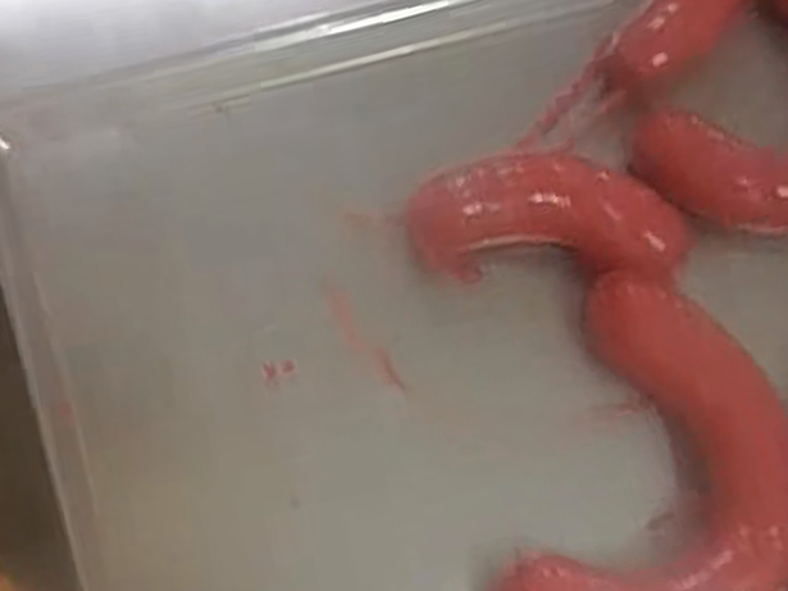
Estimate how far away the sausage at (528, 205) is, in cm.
47.2
